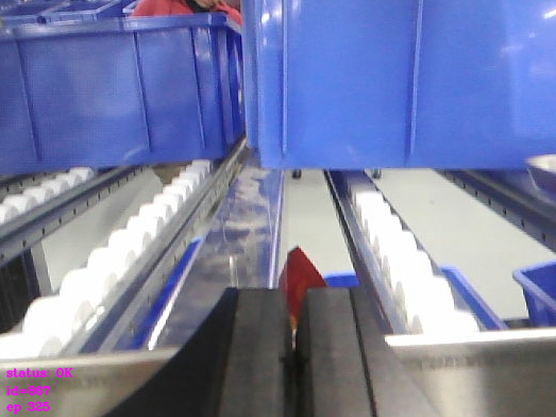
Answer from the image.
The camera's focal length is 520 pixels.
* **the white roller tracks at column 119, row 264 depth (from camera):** 33.7 centimeters.
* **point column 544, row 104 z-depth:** 41.4 centimeters.
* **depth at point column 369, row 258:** 32.8 centimeters.
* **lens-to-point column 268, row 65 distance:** 40.0 centimeters.
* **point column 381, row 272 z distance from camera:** 30.5 centimeters.
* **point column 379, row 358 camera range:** 8.5 centimeters.
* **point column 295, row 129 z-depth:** 42.1 centimeters.
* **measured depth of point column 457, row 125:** 42.1 centimeters.
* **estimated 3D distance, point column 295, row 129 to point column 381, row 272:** 16.1 centimeters.
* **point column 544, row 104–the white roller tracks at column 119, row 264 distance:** 34.3 centimeters.
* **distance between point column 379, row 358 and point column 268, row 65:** 34.4 centimeters.
